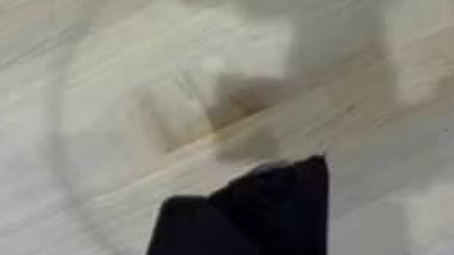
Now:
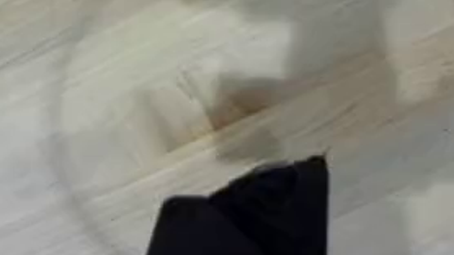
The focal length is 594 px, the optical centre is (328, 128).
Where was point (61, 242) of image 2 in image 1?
[61, 242]
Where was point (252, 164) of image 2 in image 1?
[252, 164]
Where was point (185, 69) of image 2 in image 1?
[185, 69]
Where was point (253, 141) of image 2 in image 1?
[253, 141]
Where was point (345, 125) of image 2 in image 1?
[345, 125]
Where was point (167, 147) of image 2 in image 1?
[167, 148]
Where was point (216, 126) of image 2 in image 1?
[216, 126]
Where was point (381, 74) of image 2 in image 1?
[381, 74]
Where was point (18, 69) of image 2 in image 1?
[18, 69]
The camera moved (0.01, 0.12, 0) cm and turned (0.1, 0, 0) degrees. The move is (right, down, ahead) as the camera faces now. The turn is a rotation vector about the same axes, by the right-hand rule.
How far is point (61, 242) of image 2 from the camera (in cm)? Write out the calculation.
Same point in image 1: (61, 242)
Lens distortion: small
Corrected for the turn = (61, 242) rotated by (-0.1, 0, 0) degrees = (61, 243)
Disparity in y = 243 − 242 = 1 px, too small to triangulate
Depth ≈ 40.1 cm
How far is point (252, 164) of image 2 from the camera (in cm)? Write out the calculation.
Same point in image 1: (252, 164)
Lens distortion: small
Corrected for the turn = (252, 164) rotated by (-0.1, 0, 0) degrees = (252, 165)
Disparity in y = 165 − 164 = 1 px, too small to triangulate
Depth ≈ 41.1 cm
